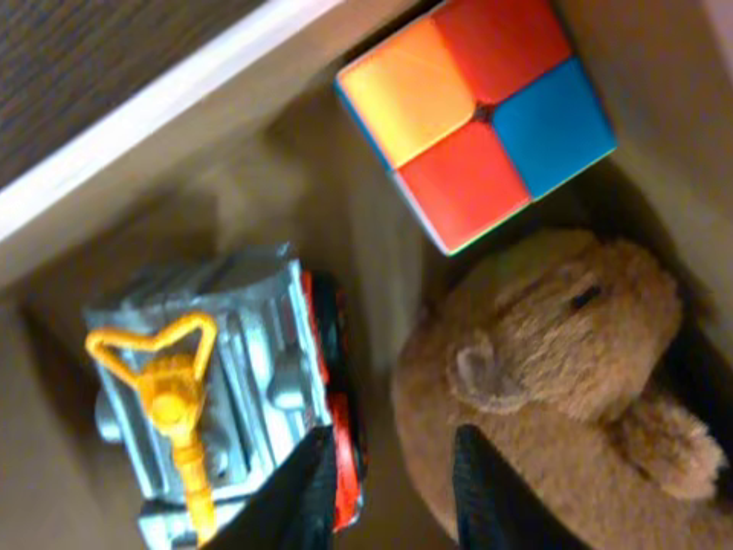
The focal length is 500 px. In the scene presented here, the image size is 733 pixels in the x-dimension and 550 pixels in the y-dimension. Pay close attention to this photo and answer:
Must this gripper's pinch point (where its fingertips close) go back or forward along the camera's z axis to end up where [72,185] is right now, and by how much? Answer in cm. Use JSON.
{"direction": "back", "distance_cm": 2.2}

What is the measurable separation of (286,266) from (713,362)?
12.6 centimetres

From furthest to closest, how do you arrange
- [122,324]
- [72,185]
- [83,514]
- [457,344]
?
[83,514]
[457,344]
[122,324]
[72,185]

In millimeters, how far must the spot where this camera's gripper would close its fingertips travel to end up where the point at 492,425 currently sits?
34

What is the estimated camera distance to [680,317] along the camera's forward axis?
0.392 feet

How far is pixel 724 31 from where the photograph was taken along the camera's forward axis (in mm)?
67

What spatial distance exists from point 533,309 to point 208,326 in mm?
74

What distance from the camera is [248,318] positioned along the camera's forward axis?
0.349 feet

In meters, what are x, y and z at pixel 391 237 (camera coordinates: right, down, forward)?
(0.009, -0.013, 0.172)

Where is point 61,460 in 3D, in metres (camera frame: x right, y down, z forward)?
(-0.096, 0.059, 0.162)

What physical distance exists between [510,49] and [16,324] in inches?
6.98

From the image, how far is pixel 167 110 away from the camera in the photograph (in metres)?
0.070

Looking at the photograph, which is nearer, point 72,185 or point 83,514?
point 72,185

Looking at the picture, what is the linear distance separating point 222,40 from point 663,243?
11.5cm

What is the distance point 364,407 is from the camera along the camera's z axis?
0.620 ft

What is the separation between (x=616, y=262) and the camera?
11.5 cm

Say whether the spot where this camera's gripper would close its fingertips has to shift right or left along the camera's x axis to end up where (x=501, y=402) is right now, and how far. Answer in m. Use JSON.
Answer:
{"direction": "right", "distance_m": 0.027}

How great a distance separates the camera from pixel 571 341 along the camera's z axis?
11.3 centimetres

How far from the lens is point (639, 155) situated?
0.357ft

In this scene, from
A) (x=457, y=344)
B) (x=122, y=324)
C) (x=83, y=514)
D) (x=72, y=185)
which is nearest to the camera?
(x=72, y=185)

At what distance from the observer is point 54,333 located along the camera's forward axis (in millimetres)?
179

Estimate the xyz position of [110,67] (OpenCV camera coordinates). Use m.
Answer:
(-0.079, -0.065, 0.159)

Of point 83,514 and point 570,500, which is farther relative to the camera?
point 83,514

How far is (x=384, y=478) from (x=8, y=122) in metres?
0.180

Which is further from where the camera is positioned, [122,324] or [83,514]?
[83,514]

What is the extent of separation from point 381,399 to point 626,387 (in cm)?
9.5

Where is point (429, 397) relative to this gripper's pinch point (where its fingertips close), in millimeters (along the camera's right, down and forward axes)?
(12, -2, 34)
